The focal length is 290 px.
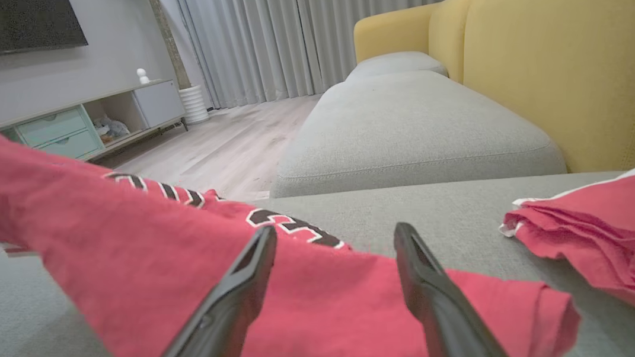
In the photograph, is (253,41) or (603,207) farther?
(253,41)

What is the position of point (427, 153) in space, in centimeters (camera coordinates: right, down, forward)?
(19.7, -4.4, 52.0)

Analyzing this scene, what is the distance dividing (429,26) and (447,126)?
208.4 cm

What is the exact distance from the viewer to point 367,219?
29.1 centimetres

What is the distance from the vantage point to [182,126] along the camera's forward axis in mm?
3218

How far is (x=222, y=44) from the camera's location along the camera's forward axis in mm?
3661

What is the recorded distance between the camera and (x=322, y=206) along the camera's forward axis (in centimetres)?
34.5

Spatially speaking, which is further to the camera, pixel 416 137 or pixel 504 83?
pixel 504 83

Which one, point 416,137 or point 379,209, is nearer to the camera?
point 379,209

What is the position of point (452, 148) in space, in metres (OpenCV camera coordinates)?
(0.239, -0.052, 0.514)

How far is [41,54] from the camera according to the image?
2.099 metres

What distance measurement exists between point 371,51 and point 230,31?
1846 millimetres

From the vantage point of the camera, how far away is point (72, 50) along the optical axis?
2.321 meters

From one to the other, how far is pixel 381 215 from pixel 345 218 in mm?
37

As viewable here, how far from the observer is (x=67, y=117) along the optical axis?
1.927 m

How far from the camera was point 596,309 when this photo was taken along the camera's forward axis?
0.503 feet

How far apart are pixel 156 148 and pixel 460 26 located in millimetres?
2368

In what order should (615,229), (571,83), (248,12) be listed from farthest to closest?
1. (248,12)
2. (571,83)
3. (615,229)

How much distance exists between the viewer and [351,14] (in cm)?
325.6

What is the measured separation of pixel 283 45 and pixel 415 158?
11.144ft

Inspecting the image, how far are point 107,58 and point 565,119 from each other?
3.175m

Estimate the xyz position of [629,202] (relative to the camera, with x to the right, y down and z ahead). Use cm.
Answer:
(21.4, 1.5, 18.2)

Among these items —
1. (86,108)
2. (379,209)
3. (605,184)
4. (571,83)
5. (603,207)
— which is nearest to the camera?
(603,207)
